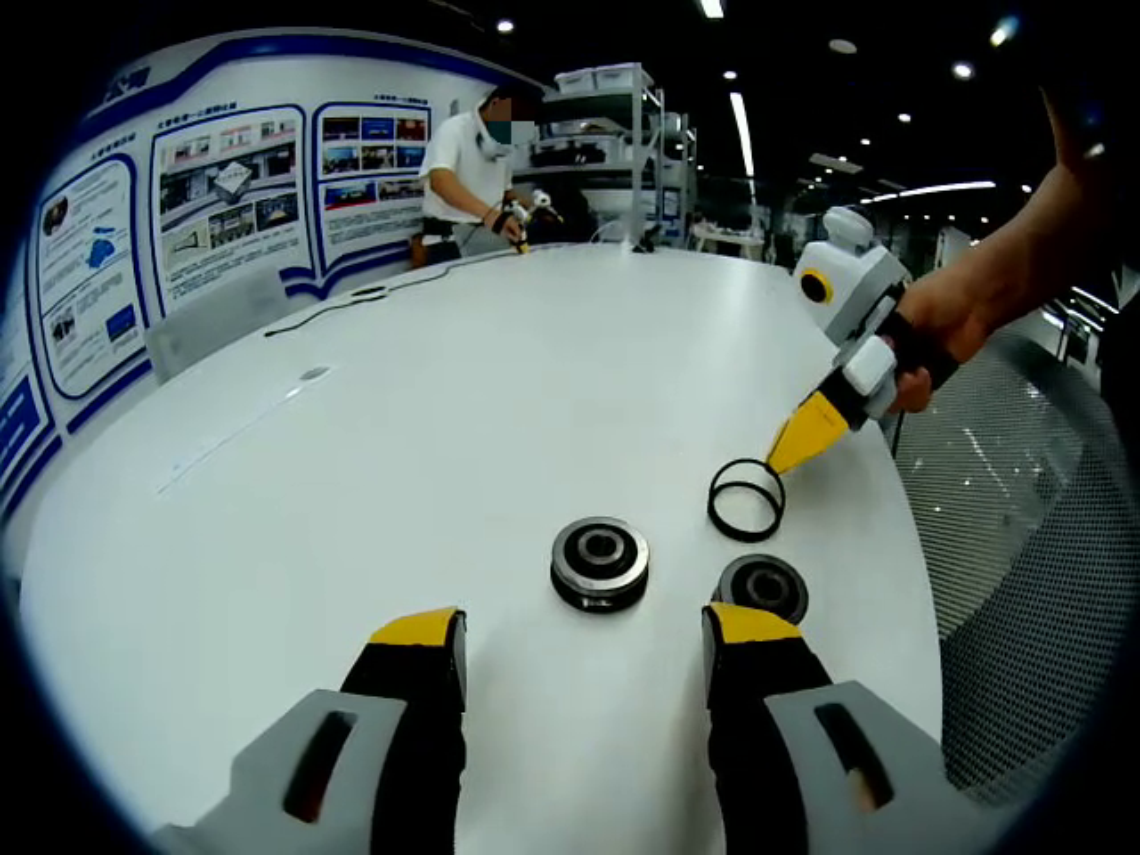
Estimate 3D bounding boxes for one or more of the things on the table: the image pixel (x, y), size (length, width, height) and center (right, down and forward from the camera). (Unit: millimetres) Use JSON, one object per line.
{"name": "metal bearing", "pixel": [601, 563], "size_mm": [40, 39, 21], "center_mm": [13, 62, 156]}

